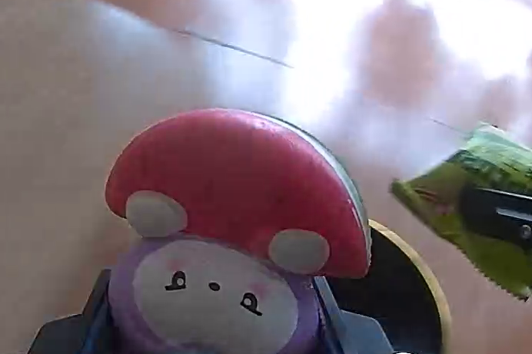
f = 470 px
Tell me the width of the red cap in the real world. Give it in cm.
=> 2.7 cm
Longest side of the red cap — how long (cm)?
=> 5.1 cm
Guess how far the red cap is from the lens. Give it in cm.
=> 9.0 cm
